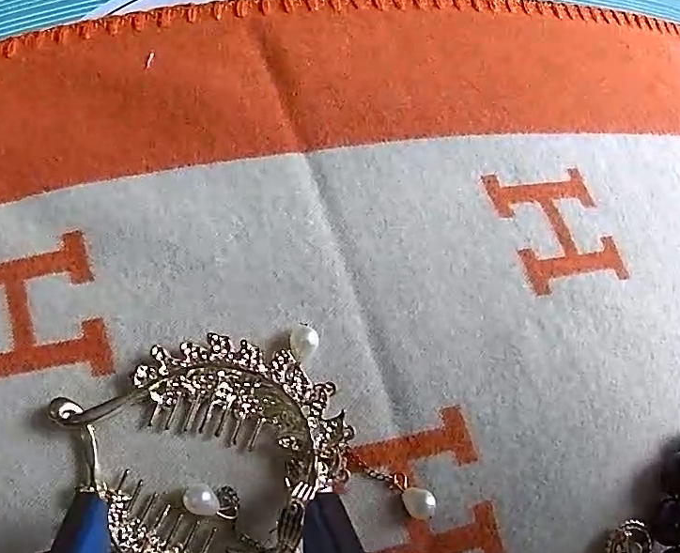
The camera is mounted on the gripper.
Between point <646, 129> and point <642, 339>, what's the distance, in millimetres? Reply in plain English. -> approx 104 mm
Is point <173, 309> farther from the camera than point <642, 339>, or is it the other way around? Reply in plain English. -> Point <642, 339> is farther.
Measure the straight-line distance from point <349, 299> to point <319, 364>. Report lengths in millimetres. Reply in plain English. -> approx 21 mm
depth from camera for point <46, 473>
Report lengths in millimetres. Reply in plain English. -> Its depth is about 126 mm.
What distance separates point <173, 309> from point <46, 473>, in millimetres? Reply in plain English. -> 56 mm or so.
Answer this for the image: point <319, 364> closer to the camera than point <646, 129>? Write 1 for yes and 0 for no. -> 1
